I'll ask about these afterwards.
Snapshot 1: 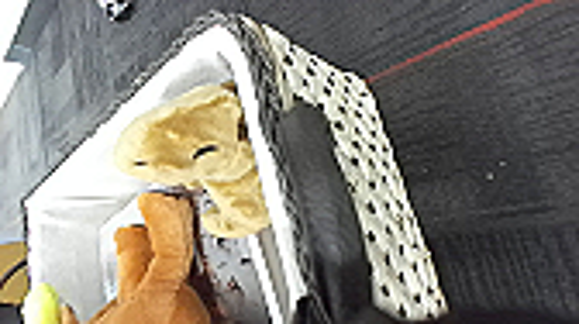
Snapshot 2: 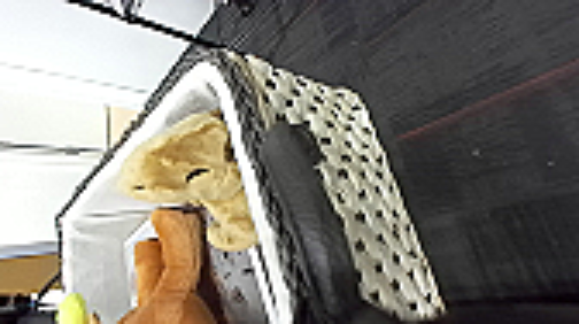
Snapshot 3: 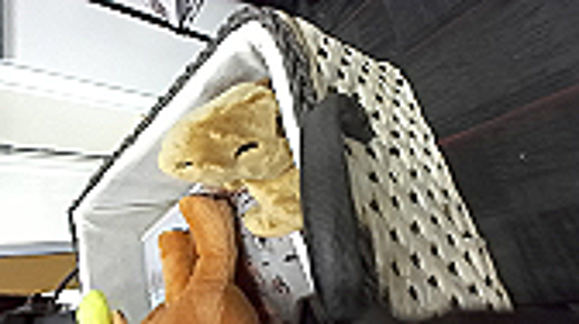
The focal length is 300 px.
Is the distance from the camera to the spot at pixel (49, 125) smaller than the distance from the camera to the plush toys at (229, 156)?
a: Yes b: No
b
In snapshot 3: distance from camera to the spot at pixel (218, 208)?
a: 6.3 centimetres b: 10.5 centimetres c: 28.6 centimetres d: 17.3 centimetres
c
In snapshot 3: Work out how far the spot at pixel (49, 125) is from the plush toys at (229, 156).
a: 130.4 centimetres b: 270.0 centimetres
a
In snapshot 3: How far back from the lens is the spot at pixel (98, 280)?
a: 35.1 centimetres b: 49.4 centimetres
a
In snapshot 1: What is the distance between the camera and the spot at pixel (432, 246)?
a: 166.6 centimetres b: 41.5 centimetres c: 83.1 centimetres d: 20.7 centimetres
b
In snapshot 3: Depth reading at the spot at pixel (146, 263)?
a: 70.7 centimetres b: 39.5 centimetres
b
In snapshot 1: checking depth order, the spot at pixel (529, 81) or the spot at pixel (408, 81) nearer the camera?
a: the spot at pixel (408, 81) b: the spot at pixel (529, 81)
b
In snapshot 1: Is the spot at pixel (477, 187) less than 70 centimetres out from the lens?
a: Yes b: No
a
